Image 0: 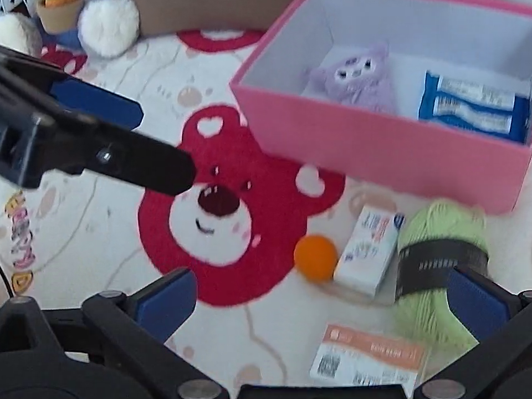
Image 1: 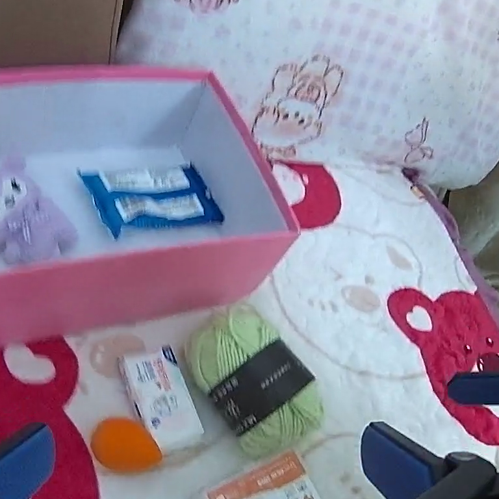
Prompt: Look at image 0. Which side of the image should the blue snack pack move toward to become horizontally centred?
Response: left

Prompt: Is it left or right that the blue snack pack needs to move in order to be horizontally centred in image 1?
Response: right

